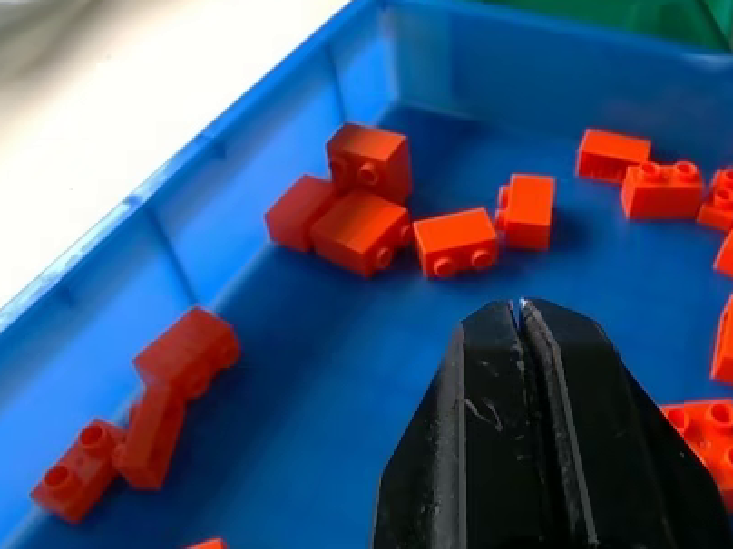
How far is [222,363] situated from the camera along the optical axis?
0.833ft

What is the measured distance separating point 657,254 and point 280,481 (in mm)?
166

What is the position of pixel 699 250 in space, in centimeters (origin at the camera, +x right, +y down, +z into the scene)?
(13.2, -0.9, 27.2)

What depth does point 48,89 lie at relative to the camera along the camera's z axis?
408 millimetres

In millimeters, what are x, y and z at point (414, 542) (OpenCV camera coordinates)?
(4, 23, 62)

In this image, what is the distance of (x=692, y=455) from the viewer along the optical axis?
64 mm

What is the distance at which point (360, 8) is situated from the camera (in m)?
0.321

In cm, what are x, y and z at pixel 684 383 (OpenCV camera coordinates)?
(10.8, 3.7, 23.2)

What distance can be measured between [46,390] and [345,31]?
0.187 metres

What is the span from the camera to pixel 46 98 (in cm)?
40.3

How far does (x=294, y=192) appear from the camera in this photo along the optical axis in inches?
11.72

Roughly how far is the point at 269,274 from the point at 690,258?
16.6cm

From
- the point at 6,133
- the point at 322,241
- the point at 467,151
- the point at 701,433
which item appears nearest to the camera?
the point at 701,433

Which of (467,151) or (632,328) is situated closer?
(632,328)

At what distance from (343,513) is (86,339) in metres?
0.096

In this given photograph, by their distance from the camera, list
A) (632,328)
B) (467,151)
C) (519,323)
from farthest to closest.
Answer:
1. (467,151)
2. (632,328)
3. (519,323)

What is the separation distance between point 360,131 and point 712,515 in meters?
0.253

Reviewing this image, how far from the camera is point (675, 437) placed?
0.065 metres

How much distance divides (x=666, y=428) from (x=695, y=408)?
0.162 meters

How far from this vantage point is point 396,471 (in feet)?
0.227

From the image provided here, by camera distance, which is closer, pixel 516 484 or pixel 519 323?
pixel 516 484

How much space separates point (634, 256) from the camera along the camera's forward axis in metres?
0.274
